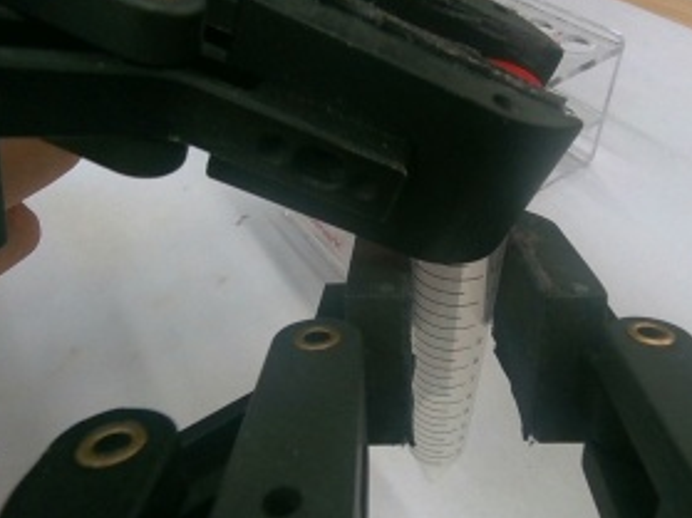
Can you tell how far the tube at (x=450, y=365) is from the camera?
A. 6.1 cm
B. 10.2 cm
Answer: B
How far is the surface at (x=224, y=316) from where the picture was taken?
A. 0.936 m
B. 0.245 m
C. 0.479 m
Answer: B
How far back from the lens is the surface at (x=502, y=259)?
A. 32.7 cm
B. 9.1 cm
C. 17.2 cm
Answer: B
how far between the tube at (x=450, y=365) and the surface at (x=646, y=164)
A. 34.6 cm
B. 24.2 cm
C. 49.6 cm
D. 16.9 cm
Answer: B
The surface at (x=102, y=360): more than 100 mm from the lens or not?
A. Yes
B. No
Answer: A
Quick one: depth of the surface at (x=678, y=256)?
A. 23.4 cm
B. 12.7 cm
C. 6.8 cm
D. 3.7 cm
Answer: A
